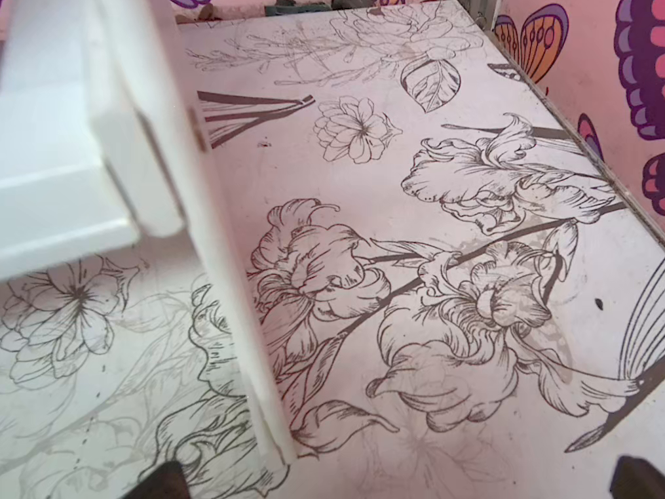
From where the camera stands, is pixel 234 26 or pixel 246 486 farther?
pixel 234 26

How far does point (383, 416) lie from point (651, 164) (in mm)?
251

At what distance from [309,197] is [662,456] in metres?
0.201

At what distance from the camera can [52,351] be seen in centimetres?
20.9

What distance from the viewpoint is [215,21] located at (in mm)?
399

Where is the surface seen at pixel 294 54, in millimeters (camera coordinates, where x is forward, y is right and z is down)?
(345, -26, -140)

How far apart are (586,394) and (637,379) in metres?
0.026

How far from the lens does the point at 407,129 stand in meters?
0.286

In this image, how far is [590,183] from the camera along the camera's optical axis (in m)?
0.247

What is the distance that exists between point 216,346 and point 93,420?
0.049m

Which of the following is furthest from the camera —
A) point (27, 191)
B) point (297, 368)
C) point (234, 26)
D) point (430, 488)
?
point (234, 26)

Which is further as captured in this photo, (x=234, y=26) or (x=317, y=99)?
(x=234, y=26)

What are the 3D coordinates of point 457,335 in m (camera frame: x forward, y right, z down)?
(0.197, 0.058, 0.036)

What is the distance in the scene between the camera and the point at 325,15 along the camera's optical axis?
0.383 meters

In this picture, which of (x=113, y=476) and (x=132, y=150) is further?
(x=113, y=476)

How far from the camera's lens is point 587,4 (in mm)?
305

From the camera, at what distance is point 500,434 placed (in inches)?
6.71

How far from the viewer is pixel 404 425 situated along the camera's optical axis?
17.7 cm

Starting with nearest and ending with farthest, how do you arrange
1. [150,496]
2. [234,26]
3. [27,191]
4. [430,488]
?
[27,191] < [150,496] < [430,488] < [234,26]

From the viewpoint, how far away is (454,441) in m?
0.171

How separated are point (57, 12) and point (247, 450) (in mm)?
142

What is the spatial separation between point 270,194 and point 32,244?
190 mm

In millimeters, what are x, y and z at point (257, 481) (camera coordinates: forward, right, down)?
(171, -25, 79)
